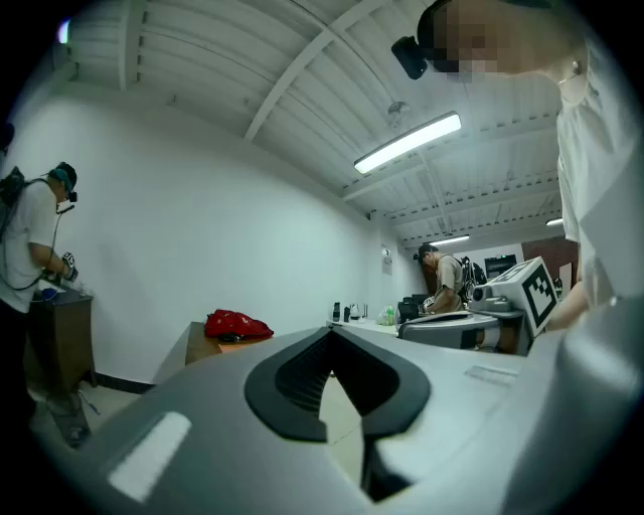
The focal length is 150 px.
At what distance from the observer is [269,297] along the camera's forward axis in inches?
56.53

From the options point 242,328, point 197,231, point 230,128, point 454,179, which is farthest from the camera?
point 454,179

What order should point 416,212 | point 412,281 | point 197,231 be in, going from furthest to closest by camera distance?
point 412,281, point 416,212, point 197,231

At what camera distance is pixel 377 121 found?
1.271 m

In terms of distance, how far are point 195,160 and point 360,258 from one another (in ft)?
8.611

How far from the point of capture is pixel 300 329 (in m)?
1.619

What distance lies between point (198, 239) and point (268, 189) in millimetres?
894

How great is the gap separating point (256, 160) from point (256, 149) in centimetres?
17.2

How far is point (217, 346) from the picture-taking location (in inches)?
26.26

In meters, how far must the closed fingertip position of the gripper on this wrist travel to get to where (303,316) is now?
1.709

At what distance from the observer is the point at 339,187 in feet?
8.063

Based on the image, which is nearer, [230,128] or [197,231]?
[197,231]

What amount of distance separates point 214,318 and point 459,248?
5.694m

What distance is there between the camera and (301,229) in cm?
182.1

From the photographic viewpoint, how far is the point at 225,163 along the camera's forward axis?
48.56 inches

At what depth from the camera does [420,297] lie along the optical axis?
316.8 centimetres

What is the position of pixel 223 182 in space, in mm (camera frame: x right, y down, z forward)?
(-963, -712, 1221)

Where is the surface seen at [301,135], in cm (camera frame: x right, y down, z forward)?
(-27.0, -144.5, 151.5)

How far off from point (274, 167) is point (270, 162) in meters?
0.078

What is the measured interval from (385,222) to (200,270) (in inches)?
129.04

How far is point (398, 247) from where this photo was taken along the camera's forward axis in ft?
13.750

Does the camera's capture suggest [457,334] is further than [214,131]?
No

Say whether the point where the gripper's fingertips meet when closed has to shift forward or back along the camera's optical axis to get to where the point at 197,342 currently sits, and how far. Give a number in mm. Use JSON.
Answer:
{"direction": "forward", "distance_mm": 521}

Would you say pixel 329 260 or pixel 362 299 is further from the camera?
pixel 362 299

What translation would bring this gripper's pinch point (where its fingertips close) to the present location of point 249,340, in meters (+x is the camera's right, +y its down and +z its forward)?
(-0.510, 0.511, 0.771)

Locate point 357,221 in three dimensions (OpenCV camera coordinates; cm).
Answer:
(62.7, -64.9, 275.7)

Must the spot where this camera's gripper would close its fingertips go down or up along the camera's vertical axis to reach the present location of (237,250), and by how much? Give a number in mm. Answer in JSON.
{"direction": "up", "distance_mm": 104}
